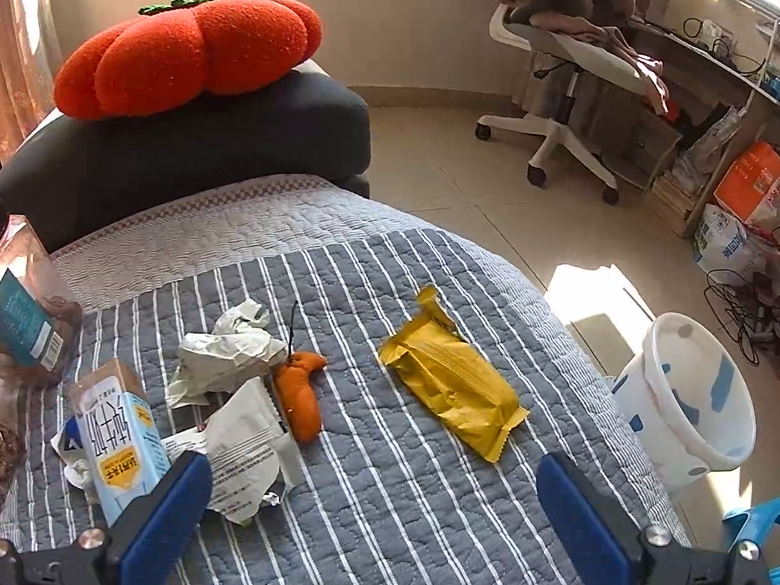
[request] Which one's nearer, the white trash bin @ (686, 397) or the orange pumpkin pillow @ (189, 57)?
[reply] orange pumpkin pillow
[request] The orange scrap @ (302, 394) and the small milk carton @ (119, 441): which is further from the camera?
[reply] orange scrap
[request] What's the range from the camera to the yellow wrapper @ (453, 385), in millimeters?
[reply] 288
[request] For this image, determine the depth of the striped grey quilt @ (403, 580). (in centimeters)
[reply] 21.4
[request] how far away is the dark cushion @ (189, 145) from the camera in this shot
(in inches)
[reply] 14.7
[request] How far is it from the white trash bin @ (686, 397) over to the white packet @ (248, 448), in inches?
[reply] 20.0
